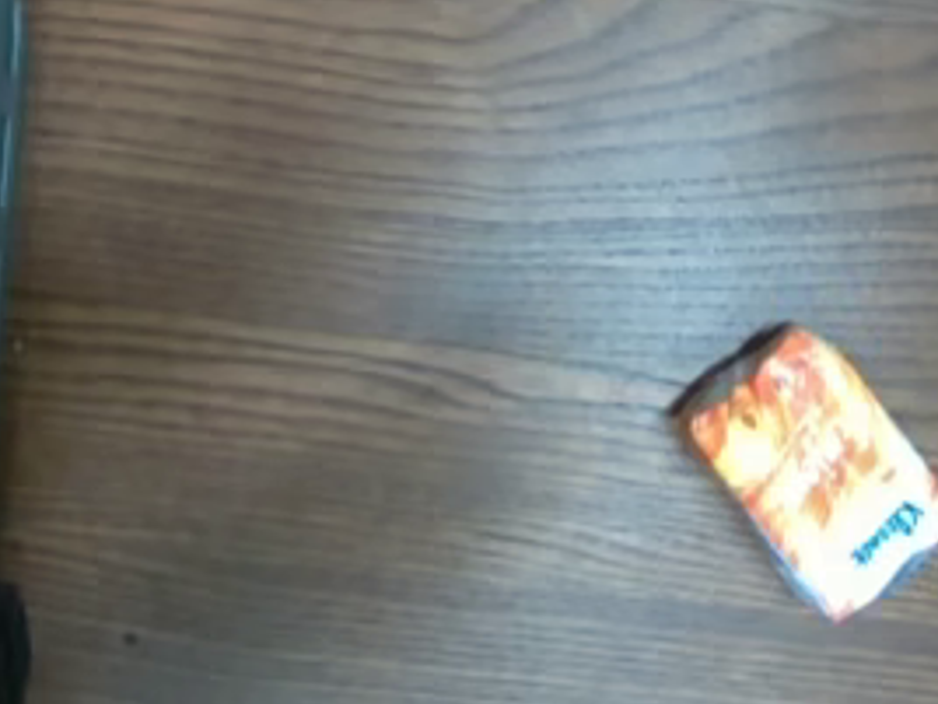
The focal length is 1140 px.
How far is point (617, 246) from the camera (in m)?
0.36
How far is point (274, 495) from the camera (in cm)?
35.0
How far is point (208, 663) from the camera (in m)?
0.34
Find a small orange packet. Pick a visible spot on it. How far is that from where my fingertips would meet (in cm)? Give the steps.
Where the fingertips would meet: at (537, 627), depth ≈ 9.5 cm
Small orange packet: at (813, 460), depth ≈ 33.6 cm
Ahead = object depth - fingertip depth = 33.6 - 9.5 = 24.1 cm
Right of the fingertips ≈ 7.9 cm
Down from the fingertips ≈ 3.6 cm
Distance = √(ahead² + right² + down²) = √(24.1² + 7.9² + 3.6²) = 25.6 cm
